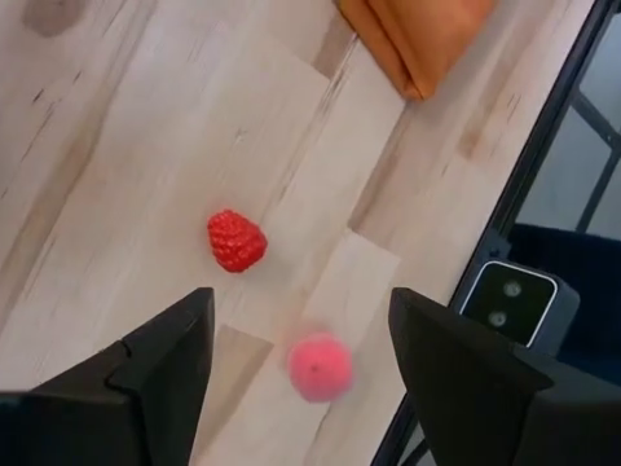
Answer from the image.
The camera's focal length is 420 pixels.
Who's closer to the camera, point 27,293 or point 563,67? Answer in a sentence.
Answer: Point 27,293 sits closer.
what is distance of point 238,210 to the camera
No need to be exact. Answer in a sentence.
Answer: That's 189mm.
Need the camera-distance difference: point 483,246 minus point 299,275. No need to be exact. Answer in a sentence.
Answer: Point 483,246 is farther by 58mm.
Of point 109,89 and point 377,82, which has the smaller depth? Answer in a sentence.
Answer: Point 109,89 is nearer the lens.
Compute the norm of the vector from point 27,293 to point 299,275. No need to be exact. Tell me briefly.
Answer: About 119mm.
